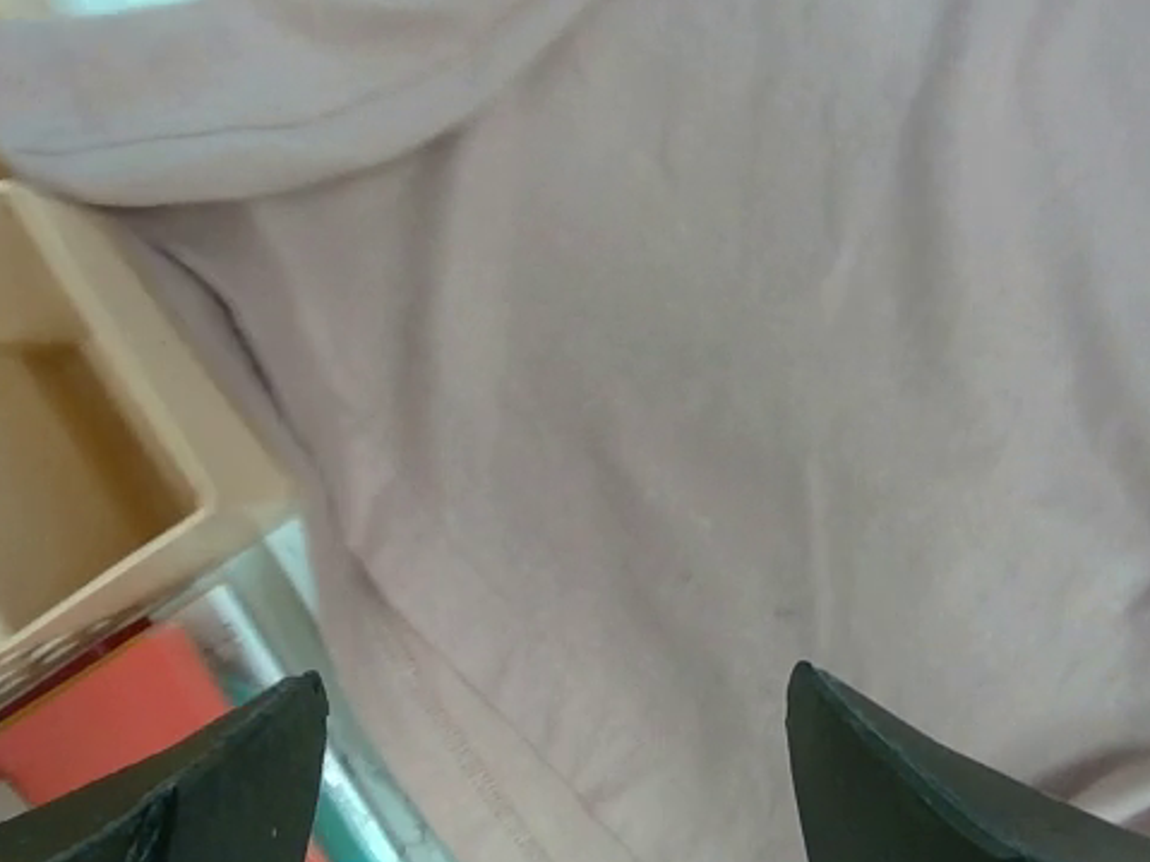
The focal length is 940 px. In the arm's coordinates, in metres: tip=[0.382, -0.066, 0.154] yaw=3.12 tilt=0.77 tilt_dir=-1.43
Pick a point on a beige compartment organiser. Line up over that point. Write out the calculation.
Beige compartment organiser: pixel (56, 440)
Going straight down, the gripper lands at: (627, 580)
Gap right in the picture: about -0.164 m
Gap up in the picture: about 0.042 m
Picture right, in the arm's axes = (cos(yaw), sin(yaw)) = (cos(3.12), sin(3.12)) = (-1.000, 0.022)
Picture up, in the arm's axes = (-sin(yaw), cos(yaw)) = (-0.022, -1.000)
Move = gap right * picture right + gap up * picture up = -0.164 * (-1.000, 0.022) + 0.042 * (-0.022, -1.000) = (0.163, -0.046) m
Target = tip + move = (0.382, -0.066) + (0.163, -0.046) = (0.545, -0.112) m
Length of the move = sqrt(0.163^2 + (-0.046)^2) = 0.169 m
Lined up before moving (within 0.02 m)? 0.169 >= 0.02, so no
